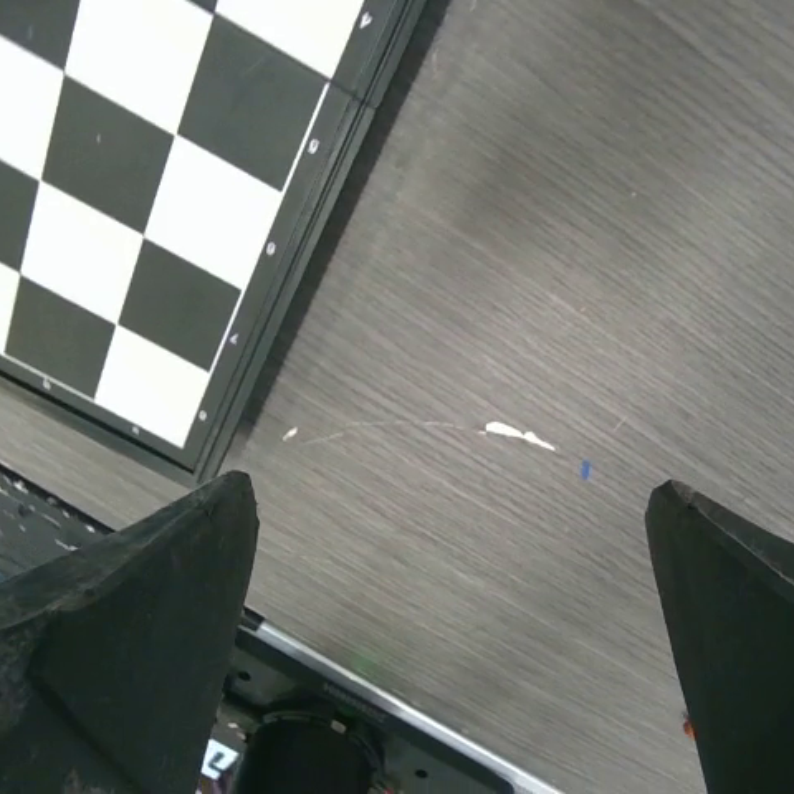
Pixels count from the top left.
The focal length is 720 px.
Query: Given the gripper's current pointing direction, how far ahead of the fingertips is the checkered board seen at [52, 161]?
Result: about 5.4 in
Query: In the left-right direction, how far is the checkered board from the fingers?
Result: 5.4 in left
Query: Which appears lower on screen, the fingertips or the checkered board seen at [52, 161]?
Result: the fingertips
